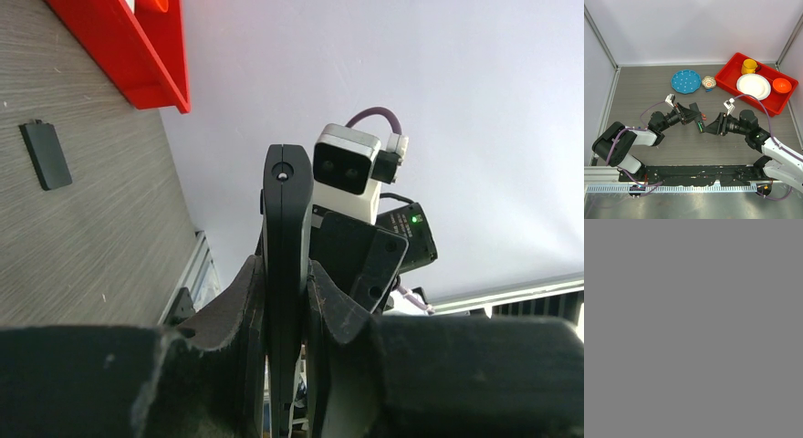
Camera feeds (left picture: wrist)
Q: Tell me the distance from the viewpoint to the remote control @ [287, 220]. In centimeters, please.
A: 9.6 cm
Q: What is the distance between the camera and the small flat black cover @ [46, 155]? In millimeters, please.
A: 307 mm
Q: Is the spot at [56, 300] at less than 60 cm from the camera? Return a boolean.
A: true
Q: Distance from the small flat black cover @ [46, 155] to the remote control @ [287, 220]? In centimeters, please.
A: 30.5 cm
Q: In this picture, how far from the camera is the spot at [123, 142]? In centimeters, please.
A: 47.2 cm
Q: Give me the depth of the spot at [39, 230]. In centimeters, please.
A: 28.9 cm
